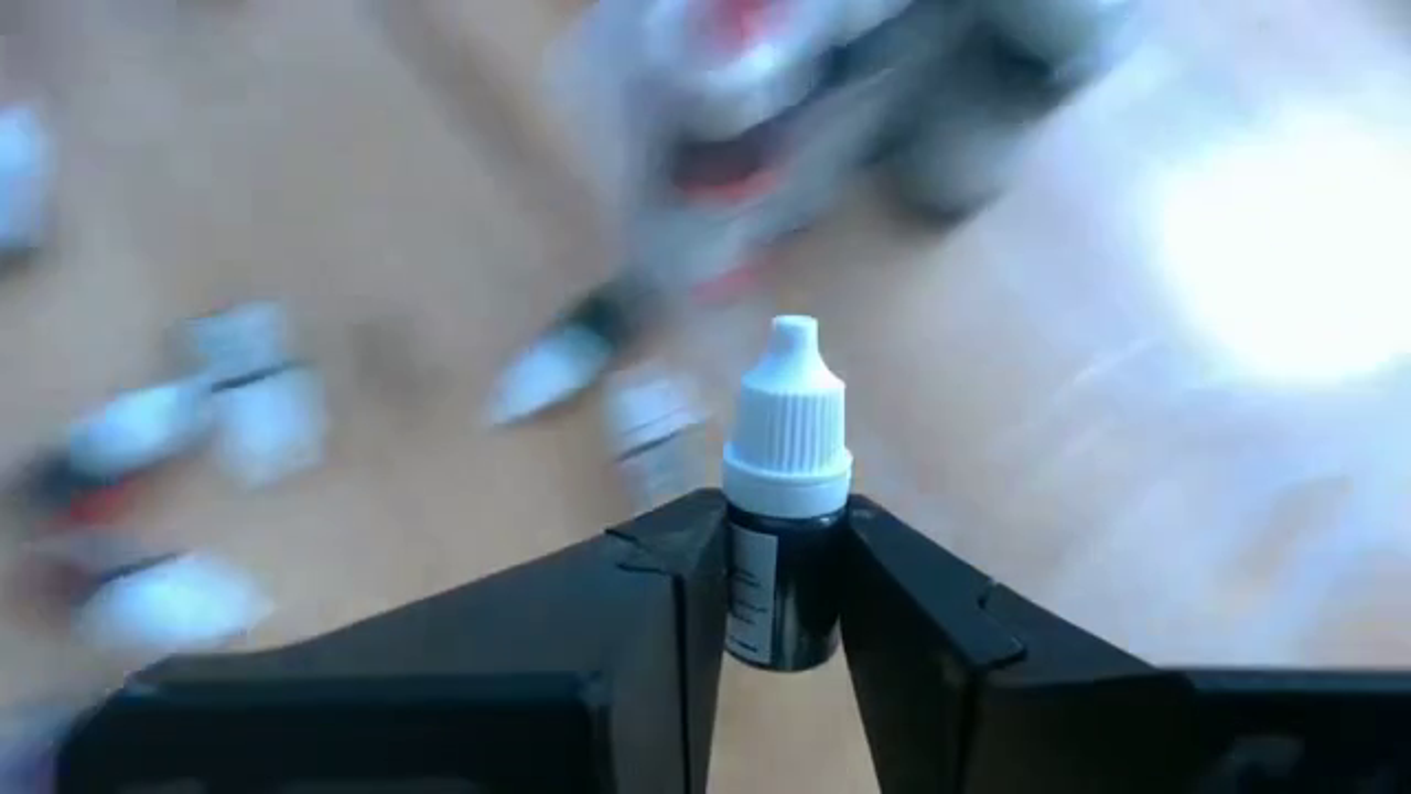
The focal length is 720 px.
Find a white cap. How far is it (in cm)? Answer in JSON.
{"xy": [785, 448], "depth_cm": 8.9}
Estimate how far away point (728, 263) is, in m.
0.210
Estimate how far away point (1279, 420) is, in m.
0.247
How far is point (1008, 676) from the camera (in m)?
0.057
